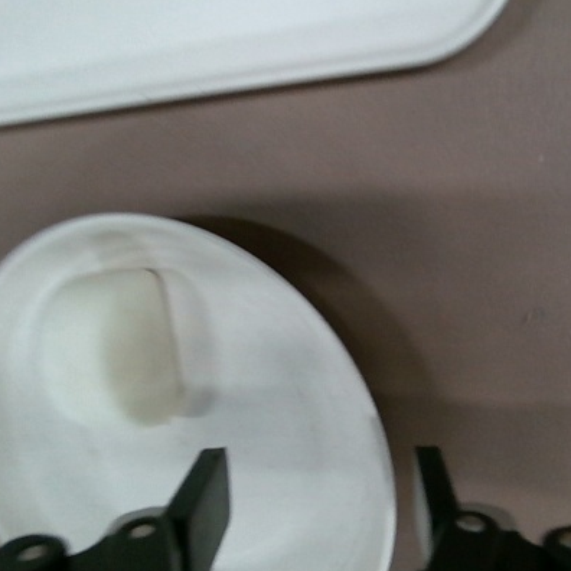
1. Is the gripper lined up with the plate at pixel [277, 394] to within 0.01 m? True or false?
False
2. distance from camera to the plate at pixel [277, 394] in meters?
0.20 m
